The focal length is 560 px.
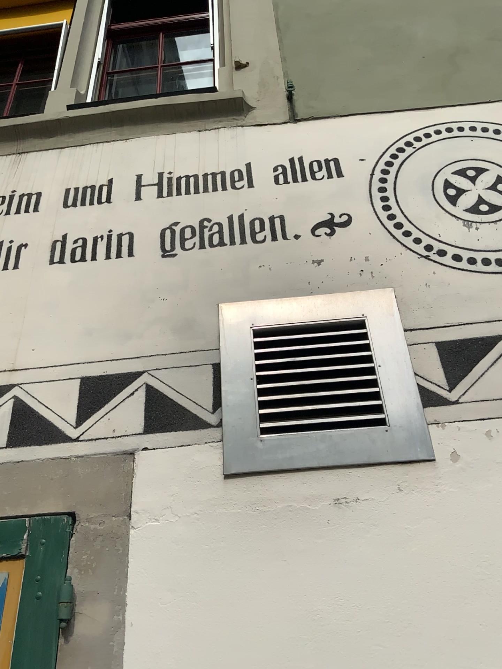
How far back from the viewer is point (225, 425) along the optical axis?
155 centimetres

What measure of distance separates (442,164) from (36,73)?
7.77 feet

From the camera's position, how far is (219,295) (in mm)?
1808

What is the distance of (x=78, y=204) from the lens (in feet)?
6.84

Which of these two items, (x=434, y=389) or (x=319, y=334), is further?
(x=319, y=334)

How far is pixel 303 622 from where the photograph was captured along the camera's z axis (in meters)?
1.30

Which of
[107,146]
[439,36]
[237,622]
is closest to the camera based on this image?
[237,622]

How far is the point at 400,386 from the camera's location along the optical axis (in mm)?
1574

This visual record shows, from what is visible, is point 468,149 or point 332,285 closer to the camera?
point 332,285

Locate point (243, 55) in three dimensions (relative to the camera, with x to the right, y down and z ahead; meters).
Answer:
(-0.03, -1.23, 2.53)

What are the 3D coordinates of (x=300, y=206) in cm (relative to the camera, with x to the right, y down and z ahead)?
(18, -43, 198)

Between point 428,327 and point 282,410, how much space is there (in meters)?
0.51

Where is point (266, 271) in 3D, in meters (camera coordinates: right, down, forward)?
(0.06, -0.18, 1.85)

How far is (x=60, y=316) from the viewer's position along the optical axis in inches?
71.5

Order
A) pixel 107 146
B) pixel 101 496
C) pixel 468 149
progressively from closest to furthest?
pixel 101 496 < pixel 468 149 < pixel 107 146

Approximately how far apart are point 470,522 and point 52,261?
5.02 feet

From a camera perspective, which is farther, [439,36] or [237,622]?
[439,36]

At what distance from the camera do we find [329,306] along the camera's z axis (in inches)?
68.6

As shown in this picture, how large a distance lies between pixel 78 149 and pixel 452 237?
1.49 meters

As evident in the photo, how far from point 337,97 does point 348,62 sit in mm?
229

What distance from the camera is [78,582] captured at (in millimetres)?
1395

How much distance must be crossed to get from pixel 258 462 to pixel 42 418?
0.66 meters

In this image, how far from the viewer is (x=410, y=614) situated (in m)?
1.29
